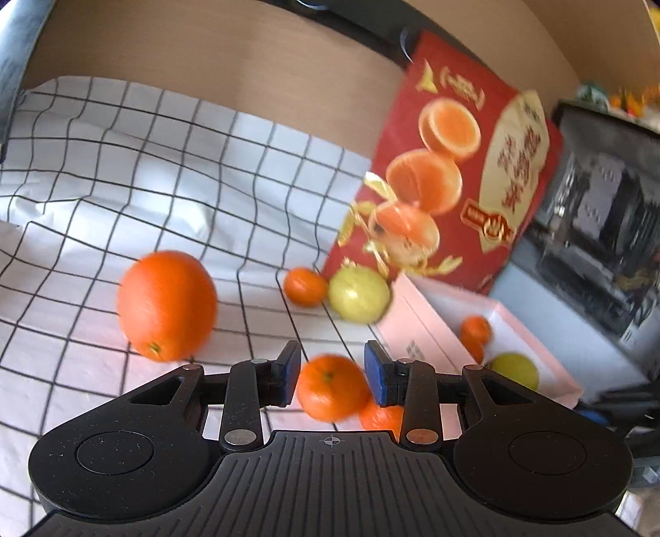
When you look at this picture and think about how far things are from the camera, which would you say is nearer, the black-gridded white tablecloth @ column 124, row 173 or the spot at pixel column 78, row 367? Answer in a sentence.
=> Pretty sure it's the spot at pixel column 78, row 367.
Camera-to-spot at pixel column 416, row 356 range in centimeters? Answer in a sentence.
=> It's 27.5 centimeters away.
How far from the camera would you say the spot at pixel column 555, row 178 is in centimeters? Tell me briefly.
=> Looks like 40.4 centimeters.
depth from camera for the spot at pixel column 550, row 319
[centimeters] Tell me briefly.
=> About 36.1 centimeters from the camera.
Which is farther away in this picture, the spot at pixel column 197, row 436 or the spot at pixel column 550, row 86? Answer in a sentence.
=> It would be the spot at pixel column 550, row 86.
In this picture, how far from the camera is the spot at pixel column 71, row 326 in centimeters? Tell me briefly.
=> Looks like 16.0 centimeters.
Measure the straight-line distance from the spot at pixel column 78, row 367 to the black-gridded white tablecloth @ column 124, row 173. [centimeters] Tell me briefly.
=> Somewhere around 19.6 centimeters.
